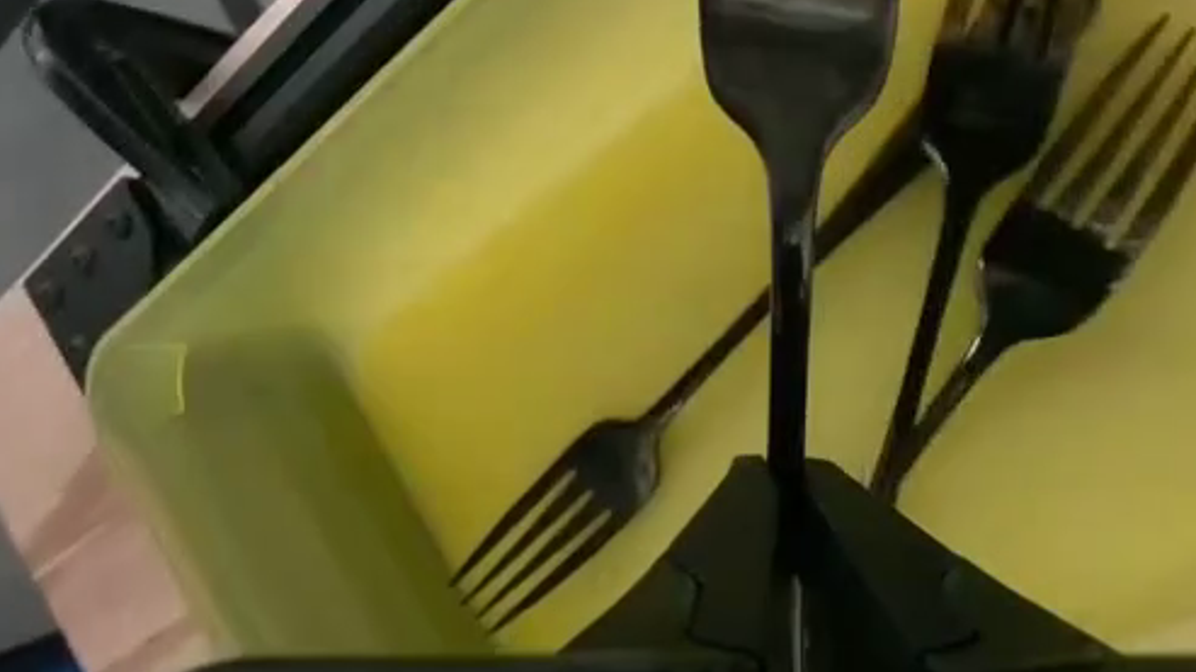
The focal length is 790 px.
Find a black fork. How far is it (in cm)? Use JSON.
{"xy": [1073, 236], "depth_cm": 15.7}
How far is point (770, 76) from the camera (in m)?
0.09
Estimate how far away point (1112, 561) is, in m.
0.17
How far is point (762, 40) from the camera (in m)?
0.09
